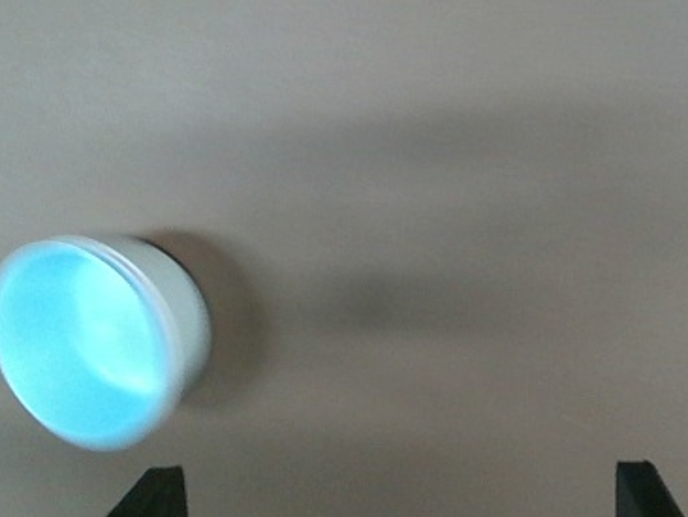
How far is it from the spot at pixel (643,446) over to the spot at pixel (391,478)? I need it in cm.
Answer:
Close to 15 centimetres.
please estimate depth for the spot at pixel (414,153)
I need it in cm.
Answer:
Close to 39 centimetres.
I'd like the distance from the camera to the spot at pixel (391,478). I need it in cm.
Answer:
Around 45 centimetres.
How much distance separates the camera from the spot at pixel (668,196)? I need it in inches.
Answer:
13 inches, roughly.
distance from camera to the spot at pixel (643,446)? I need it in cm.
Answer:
Approximately 37 centimetres.
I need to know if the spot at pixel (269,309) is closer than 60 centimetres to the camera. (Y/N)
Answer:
Y
